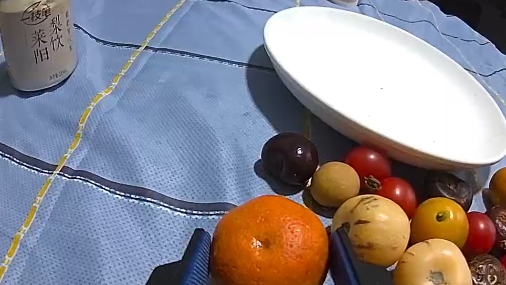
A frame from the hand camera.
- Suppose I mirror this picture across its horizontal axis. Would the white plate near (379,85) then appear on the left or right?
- right
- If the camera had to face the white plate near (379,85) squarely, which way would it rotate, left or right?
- right
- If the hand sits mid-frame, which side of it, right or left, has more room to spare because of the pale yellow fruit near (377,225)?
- left
